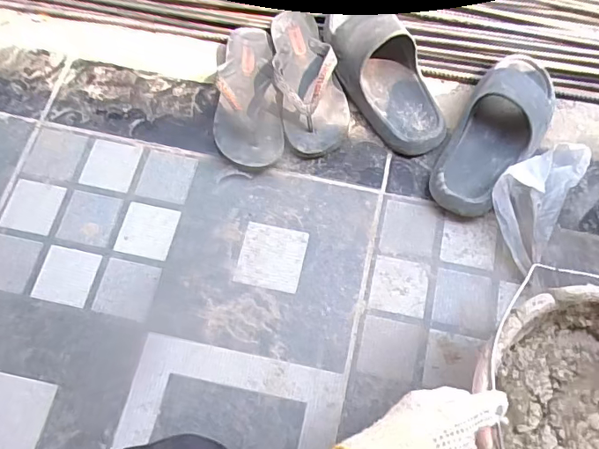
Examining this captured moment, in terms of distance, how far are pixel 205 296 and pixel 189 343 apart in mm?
63

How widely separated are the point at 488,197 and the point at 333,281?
9.04 inches

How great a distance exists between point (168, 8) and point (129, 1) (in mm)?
80

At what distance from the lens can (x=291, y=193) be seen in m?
0.709

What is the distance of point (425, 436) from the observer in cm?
34.4

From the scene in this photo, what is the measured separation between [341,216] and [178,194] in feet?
0.753

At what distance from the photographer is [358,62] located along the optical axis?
0.718 meters

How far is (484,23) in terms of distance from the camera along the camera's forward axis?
0.777m

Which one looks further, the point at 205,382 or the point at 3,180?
the point at 3,180

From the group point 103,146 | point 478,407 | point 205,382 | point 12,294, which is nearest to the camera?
point 478,407

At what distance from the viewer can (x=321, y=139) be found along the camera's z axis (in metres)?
0.725

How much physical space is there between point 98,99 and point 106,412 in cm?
45.9

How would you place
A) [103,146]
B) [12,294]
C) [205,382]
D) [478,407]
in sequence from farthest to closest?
[103,146] > [12,294] > [205,382] > [478,407]

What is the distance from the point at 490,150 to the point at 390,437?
0.473m

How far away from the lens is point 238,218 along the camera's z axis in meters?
0.699

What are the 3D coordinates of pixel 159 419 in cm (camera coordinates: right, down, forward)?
(-16.6, 23.3, 61.1)

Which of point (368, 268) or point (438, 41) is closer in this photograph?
point (368, 268)

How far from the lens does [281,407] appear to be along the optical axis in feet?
1.988

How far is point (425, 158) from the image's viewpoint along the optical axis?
2.365 feet

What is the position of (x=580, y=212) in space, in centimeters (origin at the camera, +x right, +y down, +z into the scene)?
(38.9, -1.6, 68.0)

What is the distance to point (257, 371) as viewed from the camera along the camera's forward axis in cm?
62.2

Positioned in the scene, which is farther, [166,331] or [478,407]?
[166,331]

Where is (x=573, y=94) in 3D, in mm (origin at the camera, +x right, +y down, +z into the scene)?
(429, -204, 770)
